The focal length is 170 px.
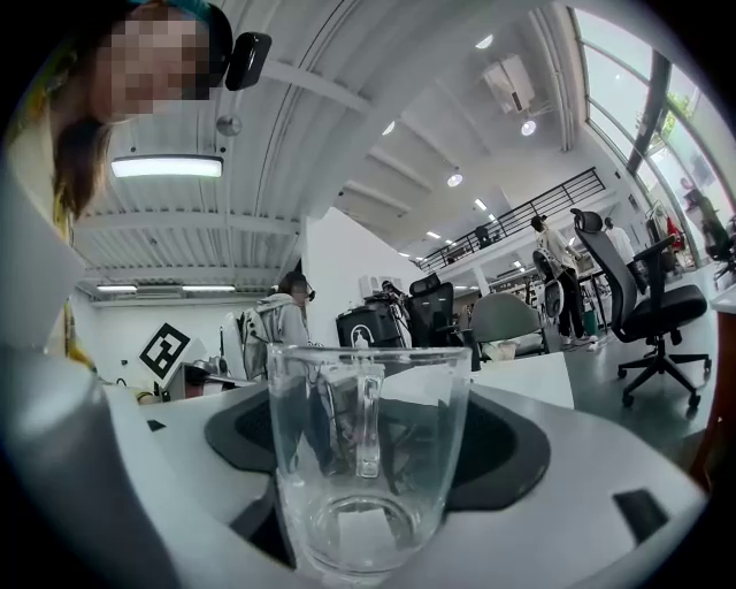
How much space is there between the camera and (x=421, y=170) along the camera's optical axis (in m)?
5.241

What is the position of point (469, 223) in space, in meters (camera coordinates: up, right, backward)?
(2.699, 3.850, -5.804)

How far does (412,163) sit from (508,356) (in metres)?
6.336

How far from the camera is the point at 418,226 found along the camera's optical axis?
22.182 ft

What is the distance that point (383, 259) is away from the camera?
3.829 m

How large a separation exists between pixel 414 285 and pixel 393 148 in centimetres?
513.3

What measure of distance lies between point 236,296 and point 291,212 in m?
2.942

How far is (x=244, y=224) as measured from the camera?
192.1 centimetres

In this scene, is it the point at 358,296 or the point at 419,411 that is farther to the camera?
the point at 358,296

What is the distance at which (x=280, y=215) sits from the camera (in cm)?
218.5

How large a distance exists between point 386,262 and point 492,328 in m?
3.135

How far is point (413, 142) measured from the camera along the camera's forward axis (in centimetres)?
416.1

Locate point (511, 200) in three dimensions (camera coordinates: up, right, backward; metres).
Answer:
(3.147, 4.774, -4.419)

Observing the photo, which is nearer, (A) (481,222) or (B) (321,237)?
(B) (321,237)

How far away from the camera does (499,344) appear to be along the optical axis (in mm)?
935

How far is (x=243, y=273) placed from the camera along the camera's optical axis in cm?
320.2

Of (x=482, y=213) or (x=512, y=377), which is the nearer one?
(x=512, y=377)
